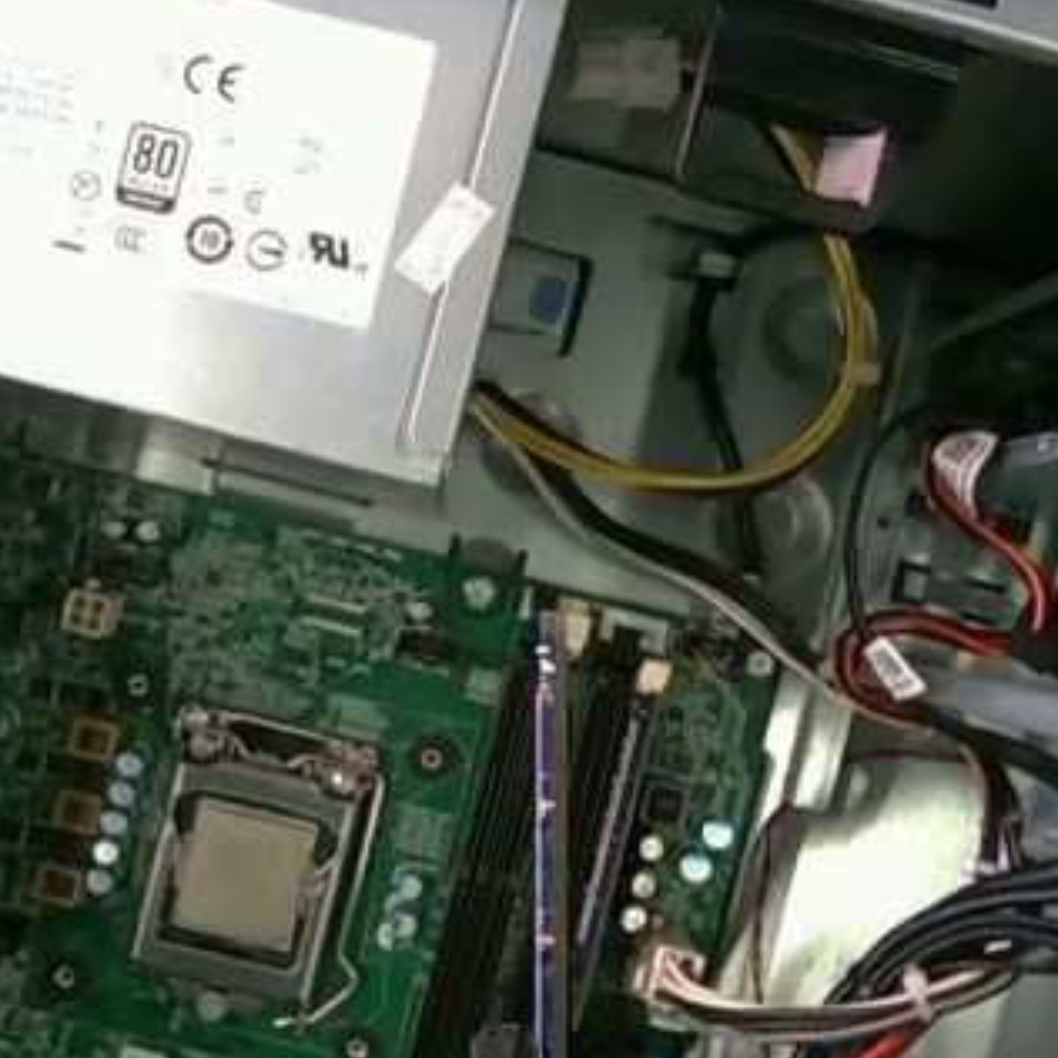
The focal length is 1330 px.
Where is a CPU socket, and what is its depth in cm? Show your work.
Position in the image: (269, 818)
Edges: (230, 988), (286, 727)
Size in pixels = sqrt((286 - 230)**2 + (988 - 727)**2) = 267 px
Physical size ~ 6.6 cm
Distance = focal length * physical size / size in pixels = 1330 * 6.6 / 267 = 32.9 cm
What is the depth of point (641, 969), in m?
0.313
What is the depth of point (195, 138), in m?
0.189
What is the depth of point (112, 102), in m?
0.189
